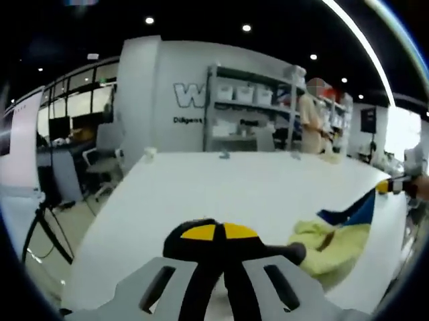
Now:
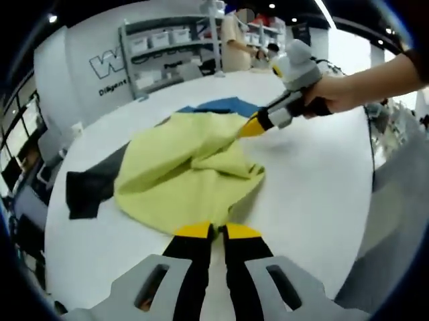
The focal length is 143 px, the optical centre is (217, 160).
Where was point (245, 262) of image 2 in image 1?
on the gripper
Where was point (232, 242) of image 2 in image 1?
on the gripper
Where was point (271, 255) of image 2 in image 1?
on the gripper
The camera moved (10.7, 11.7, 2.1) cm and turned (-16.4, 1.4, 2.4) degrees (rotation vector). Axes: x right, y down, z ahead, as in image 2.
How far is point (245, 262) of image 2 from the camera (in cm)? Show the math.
Match in image 1: it moves with the camera, so can't triangulate
Depth ≈ 5.8 cm
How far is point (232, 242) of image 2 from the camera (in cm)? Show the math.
Match in image 1: it moves with the camera, so can't triangulate
Depth ≈ 8.0 cm
